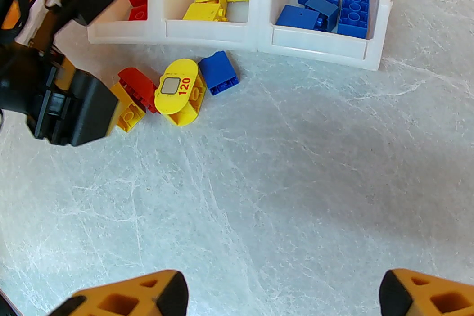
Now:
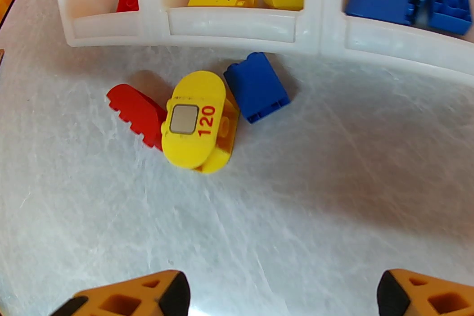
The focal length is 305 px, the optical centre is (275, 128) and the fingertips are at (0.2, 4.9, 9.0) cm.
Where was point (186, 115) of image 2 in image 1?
[172, 83]
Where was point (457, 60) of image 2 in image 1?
[347, 49]
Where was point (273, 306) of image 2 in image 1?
[217, 219]
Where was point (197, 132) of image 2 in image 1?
[178, 92]
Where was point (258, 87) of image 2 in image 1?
[218, 70]
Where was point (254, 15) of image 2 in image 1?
[219, 25]
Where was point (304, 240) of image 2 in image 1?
[242, 168]
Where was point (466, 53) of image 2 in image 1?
[353, 44]
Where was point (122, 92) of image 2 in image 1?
[129, 72]
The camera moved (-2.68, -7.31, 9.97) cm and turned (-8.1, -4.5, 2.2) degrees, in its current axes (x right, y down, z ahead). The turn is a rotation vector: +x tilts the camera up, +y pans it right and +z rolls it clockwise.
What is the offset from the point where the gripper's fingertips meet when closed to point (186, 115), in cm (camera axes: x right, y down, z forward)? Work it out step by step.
In image 1: (172, 83)
Lens distortion: small
Without the rotation = (172, 83) rotated by (8.1, 4.5, -2.2) degrees = (193, 43)
Disparity in y = 43 - 115 = -72 px
Pixels from centre = 43 - 128 = -85 px
Depth = (focal length * move down - pixels from centre * move ahead) / disparity = (305 * (-7.31) - (-85) * 9.97) / (-72) = (-2229.55 - (-847.45)) / (-72) = -1382.1 / (-72) = 19.2 cm
Right of the camera: about -5.8 cm
Down from the camera: about -0.8 cm
Offset = (right, down, depth) - fingertips = (-5.8, -0.8, 19.2) - (0.2, 4.9, 9.0) = (-6.0, -5.7, 10.2) cm
Between the fingers? no
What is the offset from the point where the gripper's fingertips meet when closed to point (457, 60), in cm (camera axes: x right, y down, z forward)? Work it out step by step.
In image 1: (347, 49)
Lens distortion: too large to triangulate
Estimated depth: about 15.4 cm
Right of the camera: about 10.9 cm
Down from the camera: about -4.1 cm
Offset = (right, down, depth) - fingertips = (10.9, -4.1, 15.4) - (0.2, 4.9, 9.0) = (10.7, -9.0, 6.4) cm
Between the fingers? no
